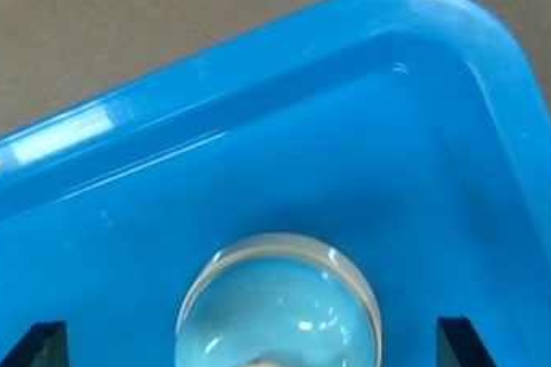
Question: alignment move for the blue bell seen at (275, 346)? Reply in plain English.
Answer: Needs 0.6 cm to the right and 0.5 cm down to point at the blue bell seen at (275, 346).

